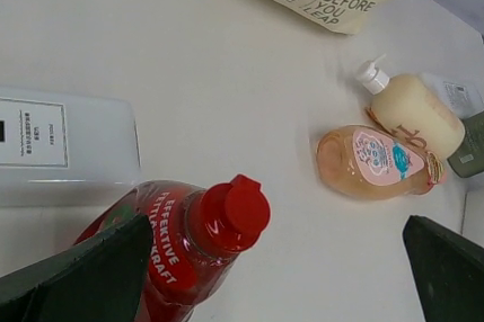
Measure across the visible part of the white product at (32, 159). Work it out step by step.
Actual size ≈ 7.7 cm
Edge pixels: (32, 90), (32, 205)
Size in pixels = 205 − 90 = 115 px
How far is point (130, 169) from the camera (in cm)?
31.4
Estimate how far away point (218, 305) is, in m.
0.369
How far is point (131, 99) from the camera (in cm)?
38.6
